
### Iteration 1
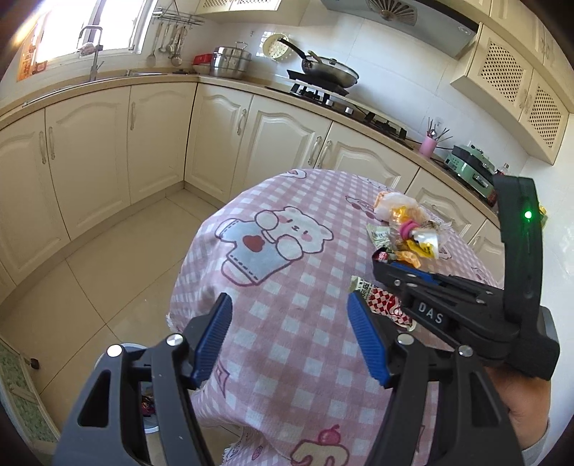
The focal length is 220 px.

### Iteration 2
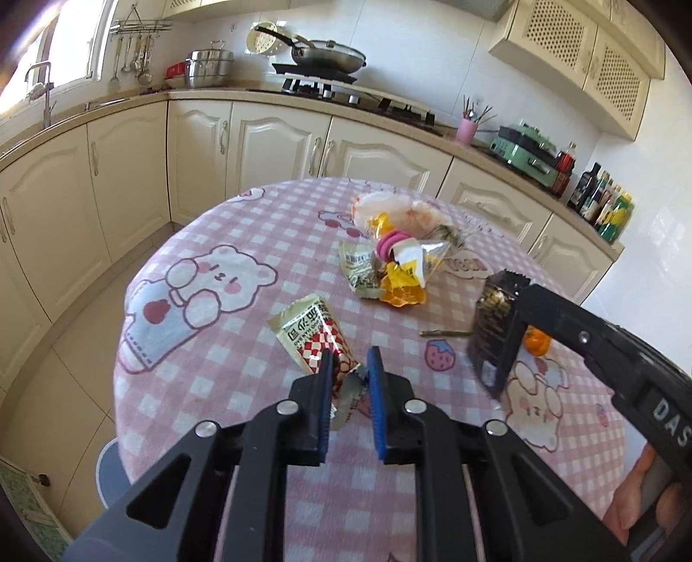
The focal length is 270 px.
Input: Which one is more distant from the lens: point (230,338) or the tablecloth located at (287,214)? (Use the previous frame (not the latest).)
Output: The tablecloth located at (287,214).
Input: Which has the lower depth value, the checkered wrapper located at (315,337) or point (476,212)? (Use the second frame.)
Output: The checkered wrapper located at (315,337).
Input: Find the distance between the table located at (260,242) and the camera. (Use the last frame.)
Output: 23.0cm.
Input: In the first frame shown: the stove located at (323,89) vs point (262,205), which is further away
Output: The stove located at (323,89).
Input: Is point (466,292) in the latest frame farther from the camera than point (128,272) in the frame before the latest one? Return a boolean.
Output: False
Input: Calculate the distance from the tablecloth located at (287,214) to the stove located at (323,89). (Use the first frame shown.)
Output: 97.1cm.
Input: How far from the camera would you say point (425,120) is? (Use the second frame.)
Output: 89.6cm.
